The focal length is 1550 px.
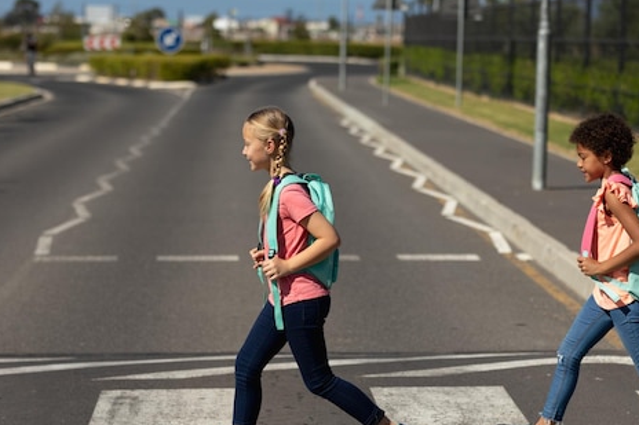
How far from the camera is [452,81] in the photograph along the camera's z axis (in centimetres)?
5066

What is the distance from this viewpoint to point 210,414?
7701mm

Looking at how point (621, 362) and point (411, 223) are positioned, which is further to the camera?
point (411, 223)

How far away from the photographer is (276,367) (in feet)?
29.4

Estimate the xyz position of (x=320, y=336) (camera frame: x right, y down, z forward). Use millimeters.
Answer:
(3, 514, 6438)

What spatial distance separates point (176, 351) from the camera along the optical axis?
9520mm

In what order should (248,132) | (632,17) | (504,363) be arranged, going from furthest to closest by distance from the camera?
(632,17), (504,363), (248,132)

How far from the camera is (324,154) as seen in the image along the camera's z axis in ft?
85.5

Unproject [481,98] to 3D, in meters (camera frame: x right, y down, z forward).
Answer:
(4.67, -3.30, 44.86)

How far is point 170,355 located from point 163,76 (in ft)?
162

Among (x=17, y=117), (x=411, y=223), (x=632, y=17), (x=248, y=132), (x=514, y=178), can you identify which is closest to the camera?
(x=248, y=132)

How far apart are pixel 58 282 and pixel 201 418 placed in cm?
482

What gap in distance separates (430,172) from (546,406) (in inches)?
597

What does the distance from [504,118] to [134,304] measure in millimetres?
23427

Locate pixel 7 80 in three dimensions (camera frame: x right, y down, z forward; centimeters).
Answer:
(-1168, -495, 5838)

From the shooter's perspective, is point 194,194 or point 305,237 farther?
point 194,194

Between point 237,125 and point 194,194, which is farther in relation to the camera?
point 237,125

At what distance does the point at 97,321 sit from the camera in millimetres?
10529

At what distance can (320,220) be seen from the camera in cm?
624

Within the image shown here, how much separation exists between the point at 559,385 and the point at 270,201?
1.65 meters

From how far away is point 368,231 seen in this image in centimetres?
1559

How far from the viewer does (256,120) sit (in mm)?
6319

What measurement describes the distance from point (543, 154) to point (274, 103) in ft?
86.4
